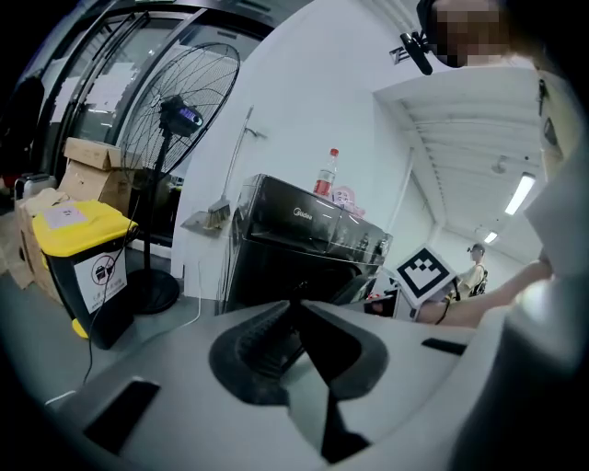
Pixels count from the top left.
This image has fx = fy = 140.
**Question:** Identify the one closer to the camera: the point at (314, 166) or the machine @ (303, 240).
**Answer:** machine @ (303, 240)

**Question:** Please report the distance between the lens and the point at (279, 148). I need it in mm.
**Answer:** 885

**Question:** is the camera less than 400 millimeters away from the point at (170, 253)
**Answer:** No.

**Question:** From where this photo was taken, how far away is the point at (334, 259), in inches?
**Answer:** 14.8

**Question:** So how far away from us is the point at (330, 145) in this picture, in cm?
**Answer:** 104.5

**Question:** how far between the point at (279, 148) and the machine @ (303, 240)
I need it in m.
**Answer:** 0.852

